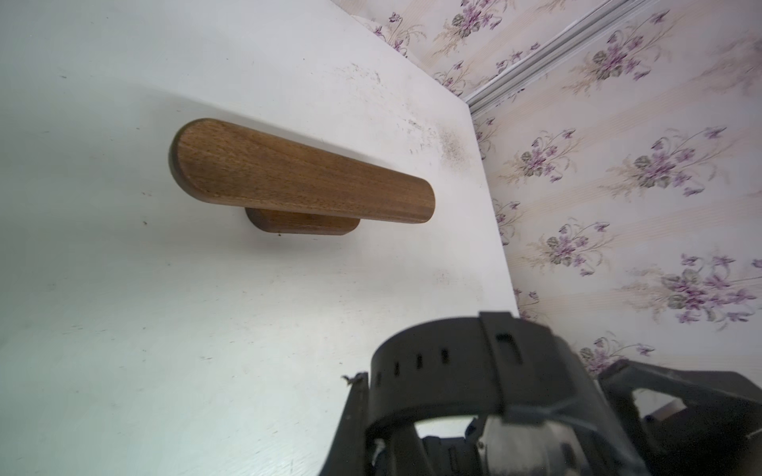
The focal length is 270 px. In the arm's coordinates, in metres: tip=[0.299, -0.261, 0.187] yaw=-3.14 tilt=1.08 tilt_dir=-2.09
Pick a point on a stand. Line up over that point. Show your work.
Stand: pixel (301, 177)
Spot straight below the gripper: (227, 370)
Offset right in the picture ~ 0.002 m
Offset up in the picture ~ 0.127 m
Picture right, in the arm's axes = (cos(yaw), sin(yaw)) = (cos(-3.14), sin(-3.14)) = (-1.000, -0.002)
Picture up, in the arm's axes = (-sin(yaw), cos(yaw)) = (0.002, -1.000)
Move = offset right * picture right + offset up * picture up = 0.002 * (-1.000, -0.002) + 0.127 * (0.002, -1.000) = (-0.002, -0.127) m
Goal = tip + move = (0.299, -0.261) + (-0.002, -0.127) = (0.297, -0.388) m
Distance to move = sqrt((-0.002)**2 + (-0.127)**2) = 0.127 m
Lined up to begin with (within 0.02 m)? 0.127 >= 0.02, so no
